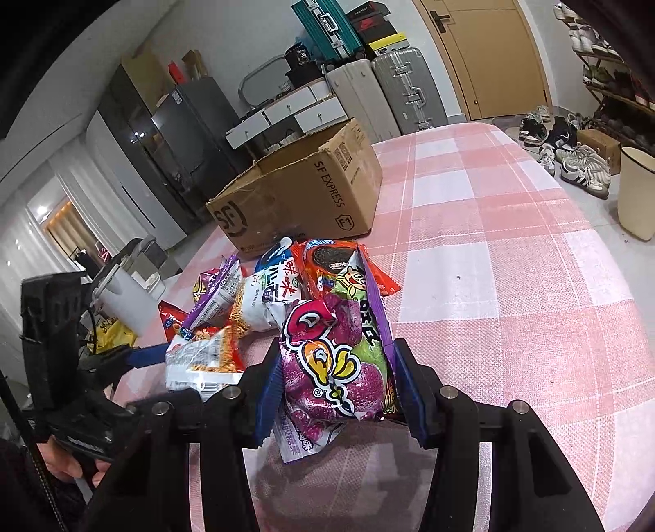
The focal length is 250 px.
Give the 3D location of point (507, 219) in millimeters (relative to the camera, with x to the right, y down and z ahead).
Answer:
(184, -69, 227)

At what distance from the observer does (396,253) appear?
0.881 ft

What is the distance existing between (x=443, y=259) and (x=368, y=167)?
19.2 centimetres

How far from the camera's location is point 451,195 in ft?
0.98

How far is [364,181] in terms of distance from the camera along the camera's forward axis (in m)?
0.32

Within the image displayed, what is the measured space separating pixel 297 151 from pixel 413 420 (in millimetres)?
469

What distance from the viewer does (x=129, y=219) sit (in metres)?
2.67

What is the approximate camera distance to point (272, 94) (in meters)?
1.99

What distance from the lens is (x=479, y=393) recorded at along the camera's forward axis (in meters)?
0.14

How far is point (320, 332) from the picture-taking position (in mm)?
112

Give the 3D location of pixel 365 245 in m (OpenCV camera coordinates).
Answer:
(0.031, -0.044, 0.301)

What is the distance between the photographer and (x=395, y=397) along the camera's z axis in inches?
3.95

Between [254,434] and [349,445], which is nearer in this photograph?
[254,434]

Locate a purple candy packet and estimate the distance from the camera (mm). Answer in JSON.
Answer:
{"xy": [336, 360], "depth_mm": 106}

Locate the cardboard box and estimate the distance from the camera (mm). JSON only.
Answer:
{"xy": [295, 192], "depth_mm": 286}

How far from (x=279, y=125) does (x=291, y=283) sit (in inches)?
98.07

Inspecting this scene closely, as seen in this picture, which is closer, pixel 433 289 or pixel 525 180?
pixel 433 289

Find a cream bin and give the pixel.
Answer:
(636,192)

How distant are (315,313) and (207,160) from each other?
2.77m

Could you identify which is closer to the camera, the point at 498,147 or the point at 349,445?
the point at 349,445
